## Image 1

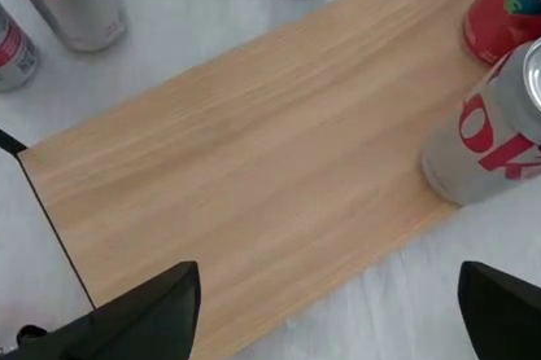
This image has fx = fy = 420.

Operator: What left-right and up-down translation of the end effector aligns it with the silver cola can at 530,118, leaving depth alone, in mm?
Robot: right 102, up 30
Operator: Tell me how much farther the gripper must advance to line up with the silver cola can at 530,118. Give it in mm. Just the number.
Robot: 110
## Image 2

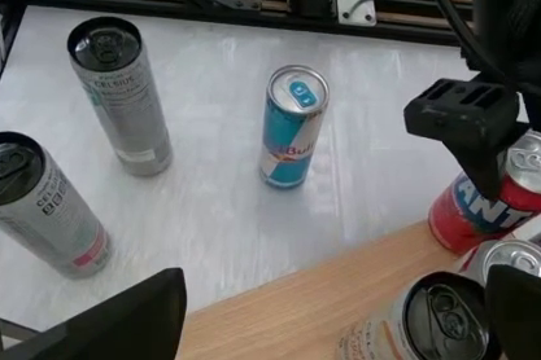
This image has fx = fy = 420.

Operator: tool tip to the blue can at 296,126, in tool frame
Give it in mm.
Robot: left 11, up 4, forward 261
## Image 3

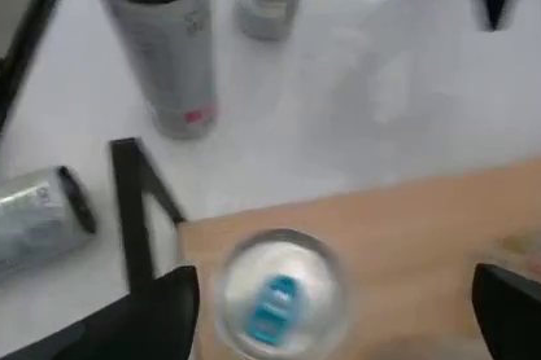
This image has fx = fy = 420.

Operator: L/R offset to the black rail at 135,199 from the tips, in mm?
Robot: left 72
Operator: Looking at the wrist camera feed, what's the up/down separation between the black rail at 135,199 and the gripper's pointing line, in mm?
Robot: up 6
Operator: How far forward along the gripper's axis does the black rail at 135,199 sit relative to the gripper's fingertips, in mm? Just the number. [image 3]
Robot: 57
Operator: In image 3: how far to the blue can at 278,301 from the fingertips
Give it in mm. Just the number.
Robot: 48
